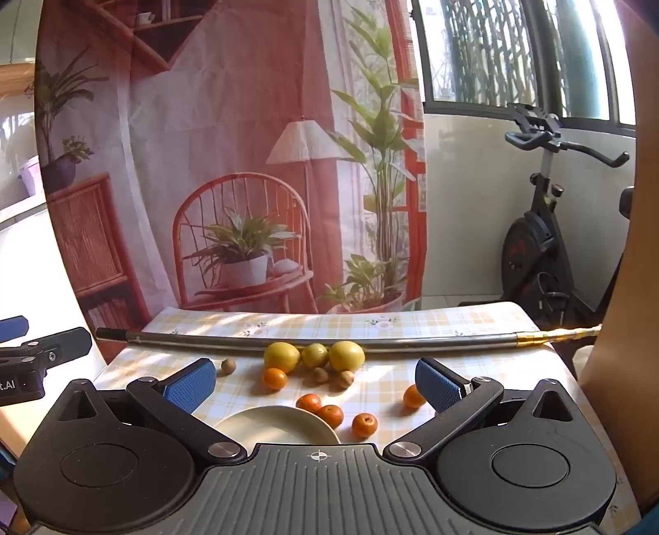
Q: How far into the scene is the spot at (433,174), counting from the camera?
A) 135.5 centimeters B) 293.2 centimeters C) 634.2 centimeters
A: A)
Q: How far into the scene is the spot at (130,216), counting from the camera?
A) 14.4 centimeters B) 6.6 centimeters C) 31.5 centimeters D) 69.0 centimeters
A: D)
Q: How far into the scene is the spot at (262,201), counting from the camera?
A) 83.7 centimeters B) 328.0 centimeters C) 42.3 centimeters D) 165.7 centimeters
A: A)
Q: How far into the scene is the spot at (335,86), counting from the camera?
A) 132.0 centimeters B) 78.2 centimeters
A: B)
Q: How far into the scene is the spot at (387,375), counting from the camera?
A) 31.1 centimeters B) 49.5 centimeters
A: B)
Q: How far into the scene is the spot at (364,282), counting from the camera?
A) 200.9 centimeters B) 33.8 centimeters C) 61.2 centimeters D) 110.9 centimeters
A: D)
